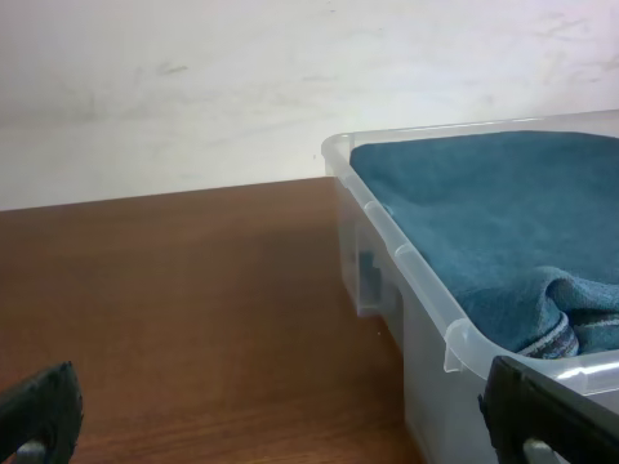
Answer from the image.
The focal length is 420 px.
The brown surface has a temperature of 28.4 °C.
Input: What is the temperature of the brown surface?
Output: 28.4 °C
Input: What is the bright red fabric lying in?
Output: The fabric is blue, in a plastic bin
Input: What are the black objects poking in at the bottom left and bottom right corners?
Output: They are the fingers of the gripper.
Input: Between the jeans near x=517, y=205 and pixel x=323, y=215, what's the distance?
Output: about 273 mm
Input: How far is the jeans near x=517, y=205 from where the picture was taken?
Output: about 291 mm
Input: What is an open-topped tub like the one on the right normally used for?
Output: Storing or carrying things
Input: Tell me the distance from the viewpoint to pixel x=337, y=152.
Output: about 337 mm
